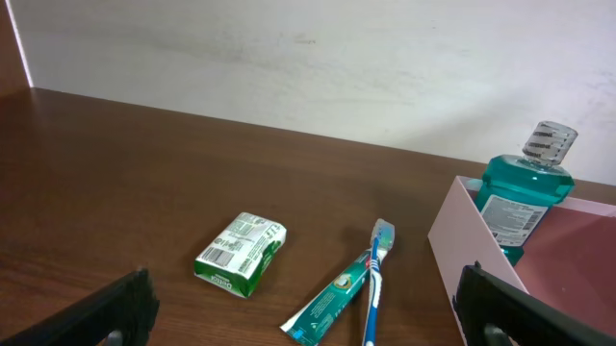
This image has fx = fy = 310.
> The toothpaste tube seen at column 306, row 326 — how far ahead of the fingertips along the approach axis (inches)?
4.1 inches
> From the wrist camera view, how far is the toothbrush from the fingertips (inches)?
10.3 inches
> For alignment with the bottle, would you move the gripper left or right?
right
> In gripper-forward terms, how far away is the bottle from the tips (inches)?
7.8 inches
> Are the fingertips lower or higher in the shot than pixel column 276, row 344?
higher
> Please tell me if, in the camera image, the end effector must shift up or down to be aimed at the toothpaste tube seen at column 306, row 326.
down
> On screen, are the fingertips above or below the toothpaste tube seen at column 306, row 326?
above
